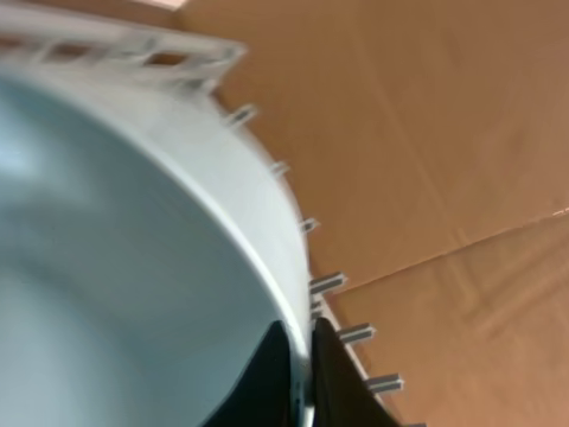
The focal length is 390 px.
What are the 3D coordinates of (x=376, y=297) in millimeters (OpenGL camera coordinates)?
(113, -102, -468)

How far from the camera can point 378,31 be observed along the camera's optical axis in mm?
384

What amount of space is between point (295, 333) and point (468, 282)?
0.399 metres

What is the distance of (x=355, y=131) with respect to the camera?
421 mm

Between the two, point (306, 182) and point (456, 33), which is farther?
point (306, 182)

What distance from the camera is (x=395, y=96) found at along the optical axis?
395 millimetres

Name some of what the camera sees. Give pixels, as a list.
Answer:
- light blue bowl [71, 225]

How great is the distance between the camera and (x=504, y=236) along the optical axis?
39.3 cm

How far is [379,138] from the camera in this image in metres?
0.413

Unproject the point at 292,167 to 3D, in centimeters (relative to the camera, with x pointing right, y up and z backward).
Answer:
(1.0, 5.5, -46.3)

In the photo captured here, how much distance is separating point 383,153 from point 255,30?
0.661 feet

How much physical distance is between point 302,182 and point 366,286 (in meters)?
0.150

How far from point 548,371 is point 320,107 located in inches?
15.12

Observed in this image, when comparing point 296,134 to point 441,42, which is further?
point 296,134

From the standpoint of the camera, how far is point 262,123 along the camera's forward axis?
463 mm

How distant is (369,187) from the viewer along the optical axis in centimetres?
43.3

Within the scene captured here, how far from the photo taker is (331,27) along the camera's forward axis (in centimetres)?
40.2

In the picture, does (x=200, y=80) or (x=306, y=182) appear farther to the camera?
(x=306, y=182)
